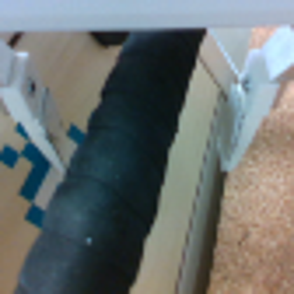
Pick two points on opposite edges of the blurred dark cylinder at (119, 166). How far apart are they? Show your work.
Actual span ≈ 3.0 cm
Edges: (77, 152), (163, 181)
Apparent span = √((163 - 77)² + (181 - 152)²) = 91 px
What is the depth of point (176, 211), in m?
0.255
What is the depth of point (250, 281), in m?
0.228
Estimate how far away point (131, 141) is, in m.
0.116
